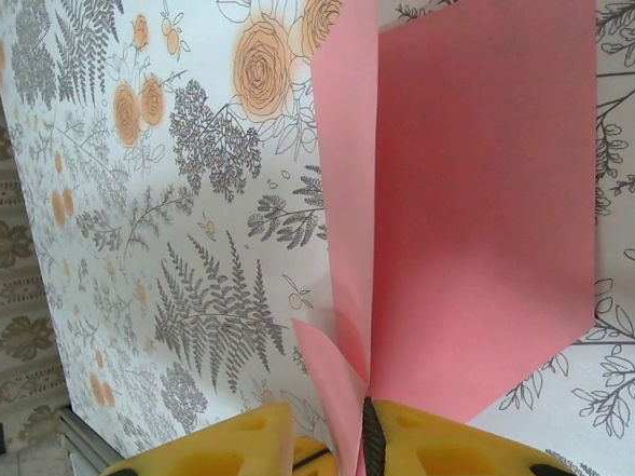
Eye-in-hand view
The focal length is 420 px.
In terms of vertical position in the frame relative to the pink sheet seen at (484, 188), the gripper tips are further down.
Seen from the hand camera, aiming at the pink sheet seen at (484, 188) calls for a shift up.
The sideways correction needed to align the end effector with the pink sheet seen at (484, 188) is 0.047 m right.
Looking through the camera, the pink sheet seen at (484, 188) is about 0.125 m away.
